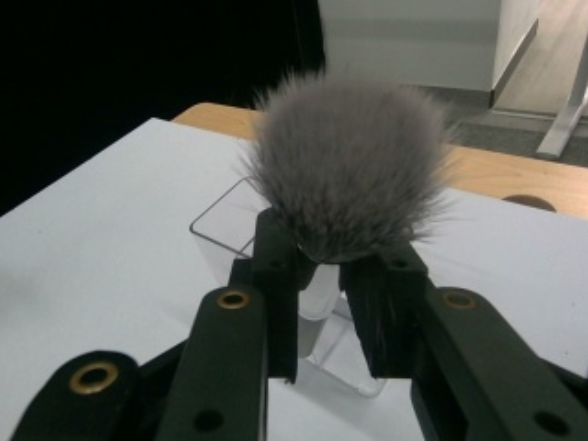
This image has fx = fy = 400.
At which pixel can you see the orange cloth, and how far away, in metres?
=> The camera can't see the orange cloth from here.
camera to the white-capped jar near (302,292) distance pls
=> This image doesn't seem to have a white-capped jar in it.
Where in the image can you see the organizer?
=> (226,221)
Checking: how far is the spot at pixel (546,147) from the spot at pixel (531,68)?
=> From the spot at pixel (546,147) to the spot at pixel (531,68) it is 0.662 m.
